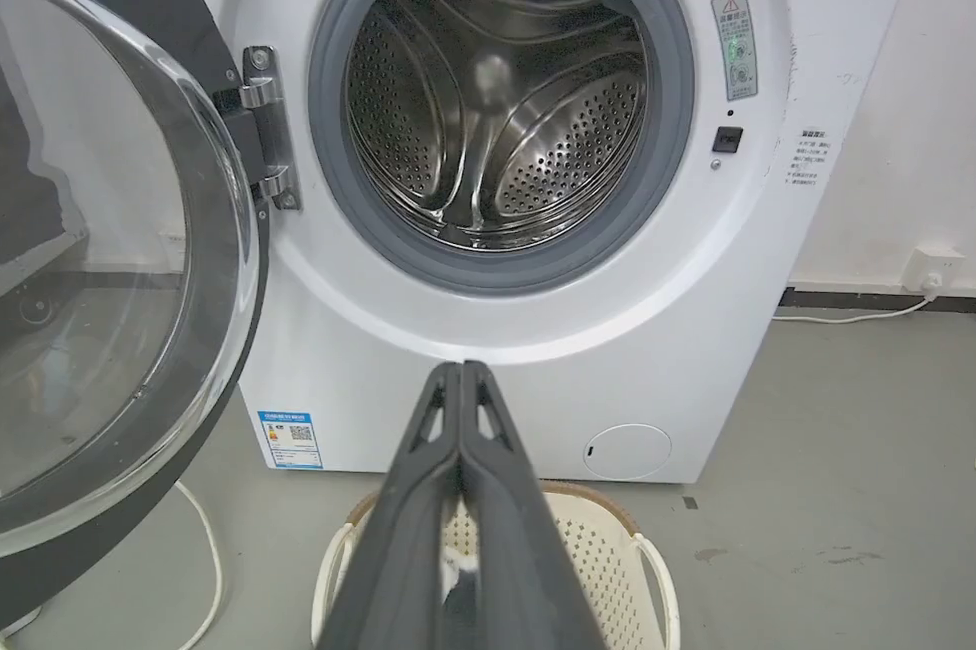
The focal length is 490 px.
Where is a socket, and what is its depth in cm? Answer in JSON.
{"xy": [933, 261], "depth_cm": 99.5}
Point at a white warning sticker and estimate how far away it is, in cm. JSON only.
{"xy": [809, 163], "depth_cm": 41.8}
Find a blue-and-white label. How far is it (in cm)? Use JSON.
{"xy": [289, 426], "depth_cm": 63.5}
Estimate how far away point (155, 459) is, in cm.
29.3
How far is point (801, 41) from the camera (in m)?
0.37
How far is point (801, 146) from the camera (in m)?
0.41
